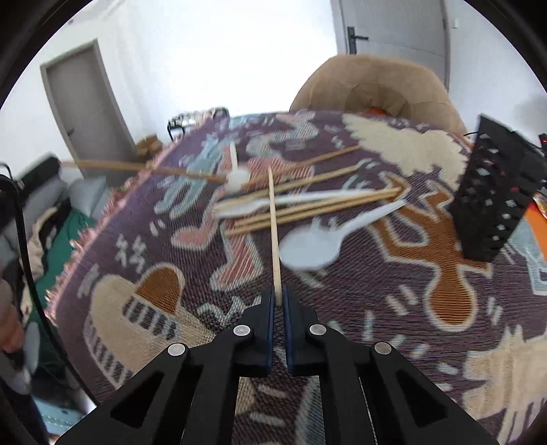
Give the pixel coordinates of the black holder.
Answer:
[496, 194]

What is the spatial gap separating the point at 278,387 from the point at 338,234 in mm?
138

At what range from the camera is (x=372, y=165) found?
0.256 metres

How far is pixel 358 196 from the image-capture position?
0.685ft

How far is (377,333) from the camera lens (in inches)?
4.87

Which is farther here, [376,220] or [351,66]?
[351,66]

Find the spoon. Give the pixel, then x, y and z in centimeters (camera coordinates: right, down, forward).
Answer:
(318,246), at (3.7, 0.9, 18.3)

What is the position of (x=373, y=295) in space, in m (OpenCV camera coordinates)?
(0.073, 0.045, 0.144)

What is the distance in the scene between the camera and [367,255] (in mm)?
168

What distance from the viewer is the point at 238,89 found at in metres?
1.495

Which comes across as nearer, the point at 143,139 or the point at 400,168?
the point at 400,168

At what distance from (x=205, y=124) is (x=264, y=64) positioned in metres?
1.296

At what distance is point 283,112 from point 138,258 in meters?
0.460

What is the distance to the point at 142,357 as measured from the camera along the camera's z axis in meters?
0.130

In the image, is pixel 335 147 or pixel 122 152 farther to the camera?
pixel 122 152

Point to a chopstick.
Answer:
(274, 222)

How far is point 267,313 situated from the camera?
0.312 ft

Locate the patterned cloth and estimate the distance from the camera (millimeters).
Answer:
[427,308], 125 millimeters

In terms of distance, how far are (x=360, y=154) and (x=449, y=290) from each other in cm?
22.6

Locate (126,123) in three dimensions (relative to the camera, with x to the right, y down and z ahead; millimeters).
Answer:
(-1893, -1414, 1868)

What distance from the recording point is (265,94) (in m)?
1.487
